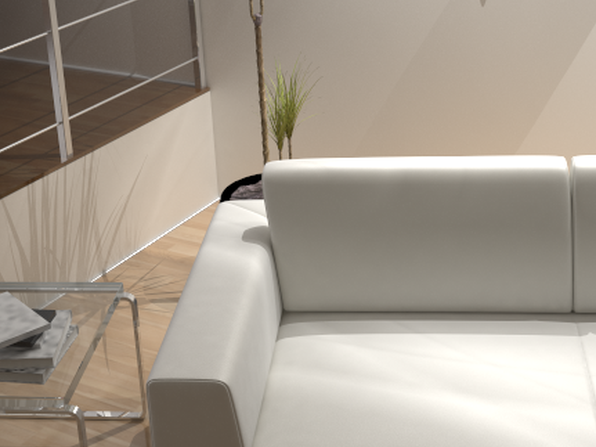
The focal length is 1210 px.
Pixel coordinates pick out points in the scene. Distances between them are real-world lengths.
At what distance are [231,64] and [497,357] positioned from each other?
198cm

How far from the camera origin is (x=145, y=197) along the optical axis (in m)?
4.26

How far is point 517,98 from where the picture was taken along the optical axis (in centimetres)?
385

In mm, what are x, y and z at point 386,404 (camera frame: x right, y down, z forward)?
(184, 375, 2600)

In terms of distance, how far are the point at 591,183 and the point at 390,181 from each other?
463 mm

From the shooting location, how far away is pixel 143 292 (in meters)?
3.98

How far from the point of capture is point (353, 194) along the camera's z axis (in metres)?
2.91

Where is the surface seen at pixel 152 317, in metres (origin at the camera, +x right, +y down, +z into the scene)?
(-0.46, 0.29, 3.83)

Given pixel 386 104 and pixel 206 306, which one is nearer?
pixel 206 306

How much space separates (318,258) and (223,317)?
41 centimetres

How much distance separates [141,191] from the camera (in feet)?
13.9

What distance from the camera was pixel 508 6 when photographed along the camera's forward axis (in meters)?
3.74

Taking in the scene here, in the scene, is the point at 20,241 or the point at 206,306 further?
the point at 20,241

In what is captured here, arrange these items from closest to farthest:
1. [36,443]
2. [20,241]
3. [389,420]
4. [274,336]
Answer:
[389,420]
[274,336]
[36,443]
[20,241]

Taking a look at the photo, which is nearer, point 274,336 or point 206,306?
point 206,306

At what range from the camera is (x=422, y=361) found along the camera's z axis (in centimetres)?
274

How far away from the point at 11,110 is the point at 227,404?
2.29 meters

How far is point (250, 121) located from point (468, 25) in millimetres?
966

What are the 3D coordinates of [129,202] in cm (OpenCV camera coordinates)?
(-58, -7, 418)

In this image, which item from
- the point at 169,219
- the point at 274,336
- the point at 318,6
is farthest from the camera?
the point at 169,219

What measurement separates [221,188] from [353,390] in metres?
2.08

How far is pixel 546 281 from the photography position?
9.48 feet

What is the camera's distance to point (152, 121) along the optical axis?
13.8 ft
